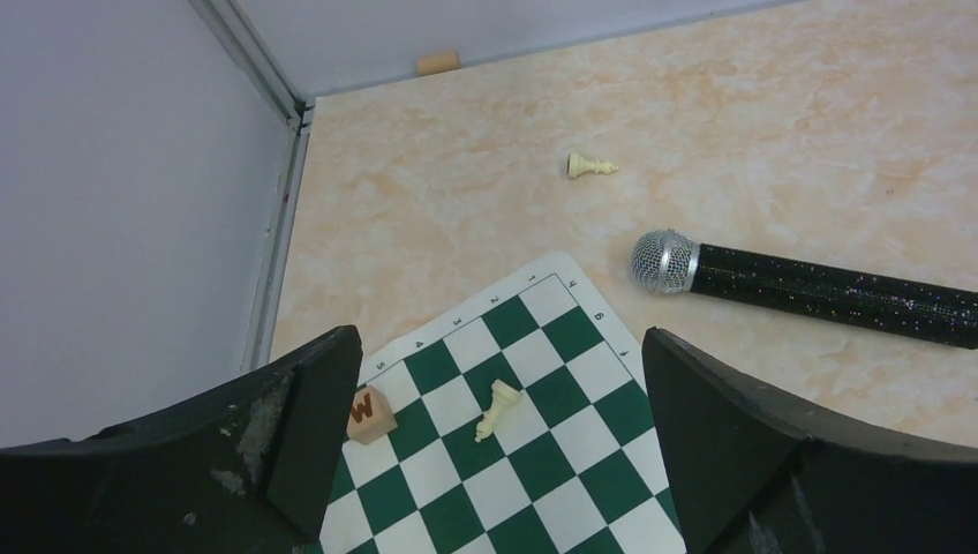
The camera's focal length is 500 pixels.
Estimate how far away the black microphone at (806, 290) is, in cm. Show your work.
Actual size: about 3.6 cm
Edge pixels: (802, 314), (811, 264)
Apparent size = sqrt((811 - 802)^2 + (314 - 264)^2) = 51 px
Distance from the camera = focal length * actual size / apparent size = 500 * 3.6 / 51 = 35.3 cm
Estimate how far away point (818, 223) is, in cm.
41.0
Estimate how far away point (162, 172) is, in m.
0.437
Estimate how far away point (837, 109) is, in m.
0.461
